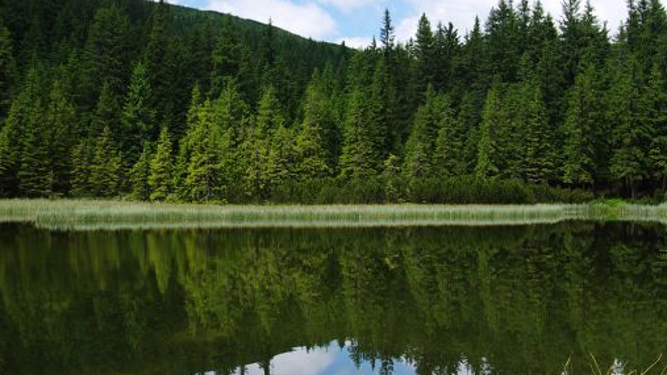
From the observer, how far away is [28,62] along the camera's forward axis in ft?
263

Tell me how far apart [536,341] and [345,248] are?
1496 cm

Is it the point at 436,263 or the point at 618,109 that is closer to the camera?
the point at 436,263

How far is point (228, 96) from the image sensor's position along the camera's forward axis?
63.6 m

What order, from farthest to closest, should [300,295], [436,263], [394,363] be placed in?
[436,263]
[300,295]
[394,363]

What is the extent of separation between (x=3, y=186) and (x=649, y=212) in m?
49.7

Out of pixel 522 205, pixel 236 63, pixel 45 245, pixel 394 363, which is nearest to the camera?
pixel 394 363

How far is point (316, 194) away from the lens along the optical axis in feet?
162

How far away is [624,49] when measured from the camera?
2863 inches

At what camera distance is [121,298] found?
15848mm

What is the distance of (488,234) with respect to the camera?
31.6m

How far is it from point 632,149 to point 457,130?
15.0 m

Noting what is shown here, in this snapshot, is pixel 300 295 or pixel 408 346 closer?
pixel 408 346

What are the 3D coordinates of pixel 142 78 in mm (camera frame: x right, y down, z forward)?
(-18974, -10891, 68146)

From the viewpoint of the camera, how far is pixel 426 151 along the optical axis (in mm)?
60266

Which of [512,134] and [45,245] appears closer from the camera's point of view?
[45,245]

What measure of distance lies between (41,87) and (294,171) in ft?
97.8

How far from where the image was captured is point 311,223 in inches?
1526

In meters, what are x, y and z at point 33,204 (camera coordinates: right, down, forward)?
(-19.37, 1.08, 44.73)

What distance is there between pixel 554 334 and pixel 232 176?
46.0 meters

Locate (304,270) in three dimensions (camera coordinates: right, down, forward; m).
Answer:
(-0.84, 2.41, 20.07)

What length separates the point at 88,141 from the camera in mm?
60704

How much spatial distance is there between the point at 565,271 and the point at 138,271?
40.4 ft
